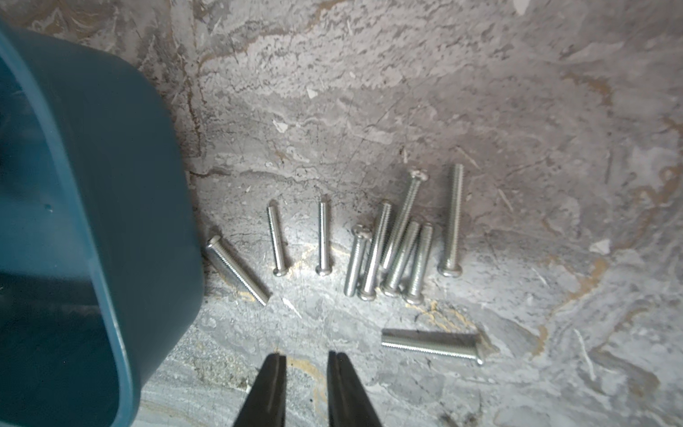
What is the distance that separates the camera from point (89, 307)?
0.612ft

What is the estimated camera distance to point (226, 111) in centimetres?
13.5

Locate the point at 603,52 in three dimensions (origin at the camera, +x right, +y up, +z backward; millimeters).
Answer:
(85, 49, -106)

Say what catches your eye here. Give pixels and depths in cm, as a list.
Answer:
- box (119,192): 10.0 cm

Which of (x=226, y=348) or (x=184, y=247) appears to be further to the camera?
(x=226, y=348)

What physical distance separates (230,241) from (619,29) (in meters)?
0.17

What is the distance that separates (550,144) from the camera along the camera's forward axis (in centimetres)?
11.6

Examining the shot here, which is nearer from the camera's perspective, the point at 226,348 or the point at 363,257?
the point at 363,257

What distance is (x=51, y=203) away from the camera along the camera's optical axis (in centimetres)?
17.0

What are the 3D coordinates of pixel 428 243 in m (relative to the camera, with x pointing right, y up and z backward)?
(0.035, -0.011, -0.133)

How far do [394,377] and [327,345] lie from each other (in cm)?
3.6

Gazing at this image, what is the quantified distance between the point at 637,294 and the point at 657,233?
0.02 m

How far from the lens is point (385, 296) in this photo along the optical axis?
0.15 metres

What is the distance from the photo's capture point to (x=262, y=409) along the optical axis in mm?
66

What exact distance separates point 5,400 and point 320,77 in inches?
8.63

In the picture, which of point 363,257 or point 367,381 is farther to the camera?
point 367,381

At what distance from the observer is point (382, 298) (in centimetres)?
14.8

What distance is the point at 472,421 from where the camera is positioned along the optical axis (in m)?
0.16
